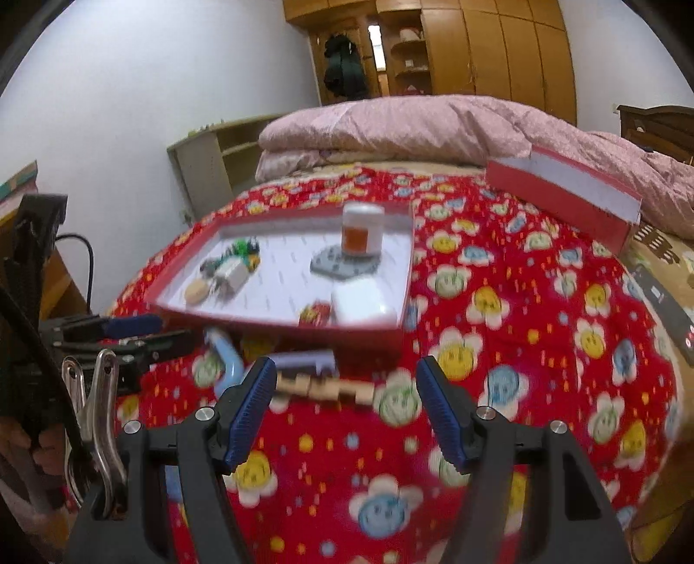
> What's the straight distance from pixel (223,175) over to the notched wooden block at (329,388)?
Roughly 142.8 centimetres.
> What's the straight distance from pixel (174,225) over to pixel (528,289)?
Roughly 168.2 centimetres.
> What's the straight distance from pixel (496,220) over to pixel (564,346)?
Roughly 21.1 centimetres.
